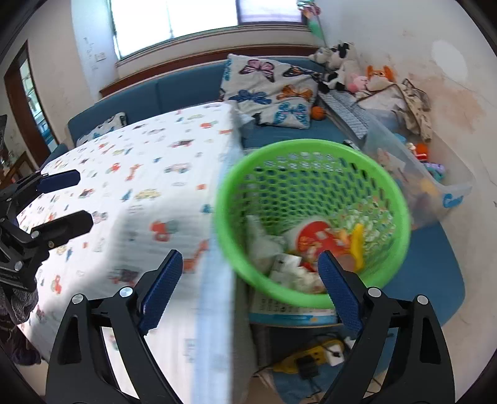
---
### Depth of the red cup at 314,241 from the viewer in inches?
11.5 in.

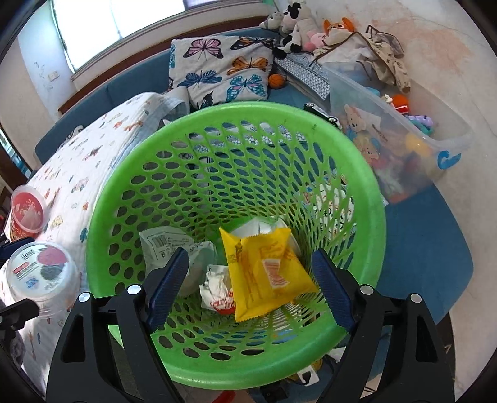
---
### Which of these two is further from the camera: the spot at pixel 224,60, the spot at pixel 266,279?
The spot at pixel 224,60.

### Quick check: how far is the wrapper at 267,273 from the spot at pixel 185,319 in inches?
4.4 in.

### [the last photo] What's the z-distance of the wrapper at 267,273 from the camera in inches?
6.9 in.

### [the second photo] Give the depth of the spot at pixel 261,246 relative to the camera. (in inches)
7.8 in.

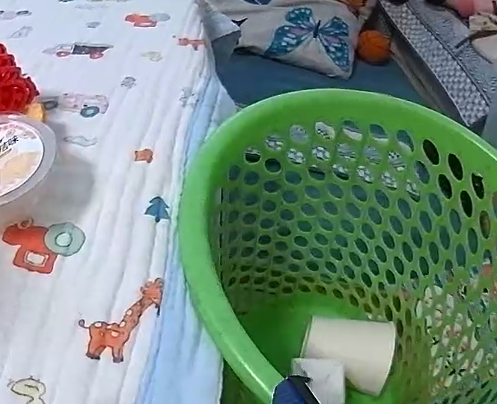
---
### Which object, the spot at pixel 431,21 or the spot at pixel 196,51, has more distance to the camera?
The spot at pixel 431,21.

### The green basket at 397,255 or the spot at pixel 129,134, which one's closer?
The spot at pixel 129,134.

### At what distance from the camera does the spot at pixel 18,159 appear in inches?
8.0 in.

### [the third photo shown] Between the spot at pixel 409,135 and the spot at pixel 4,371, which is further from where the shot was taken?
The spot at pixel 409,135.

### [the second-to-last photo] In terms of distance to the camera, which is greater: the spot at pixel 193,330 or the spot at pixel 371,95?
The spot at pixel 371,95.

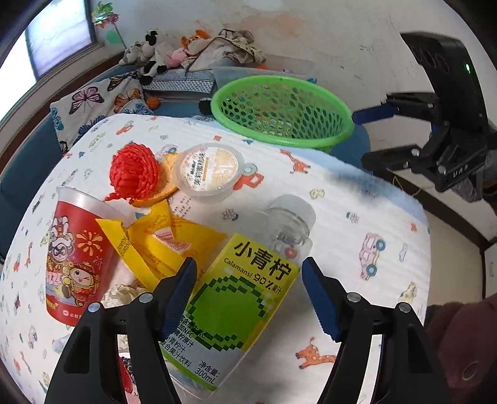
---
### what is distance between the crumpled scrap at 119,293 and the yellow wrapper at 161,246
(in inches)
2.0 in.

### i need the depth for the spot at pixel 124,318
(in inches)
2.4 in.

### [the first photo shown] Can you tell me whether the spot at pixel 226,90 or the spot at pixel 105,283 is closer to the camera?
The spot at pixel 105,283.

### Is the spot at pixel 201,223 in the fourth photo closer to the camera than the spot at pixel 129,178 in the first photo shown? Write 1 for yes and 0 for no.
1

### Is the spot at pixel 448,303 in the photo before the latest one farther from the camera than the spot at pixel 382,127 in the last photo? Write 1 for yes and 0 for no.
0

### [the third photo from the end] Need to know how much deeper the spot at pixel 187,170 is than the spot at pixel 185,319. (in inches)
3.0 in.

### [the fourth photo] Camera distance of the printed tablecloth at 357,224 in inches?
7.0 in.

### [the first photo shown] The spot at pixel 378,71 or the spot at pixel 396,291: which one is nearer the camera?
The spot at pixel 396,291.

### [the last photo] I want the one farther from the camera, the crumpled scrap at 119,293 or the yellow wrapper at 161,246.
The yellow wrapper.

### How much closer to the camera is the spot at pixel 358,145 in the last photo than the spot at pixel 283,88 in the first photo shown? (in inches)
10.4 in.

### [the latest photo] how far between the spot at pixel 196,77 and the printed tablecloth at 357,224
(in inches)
39.6 in.

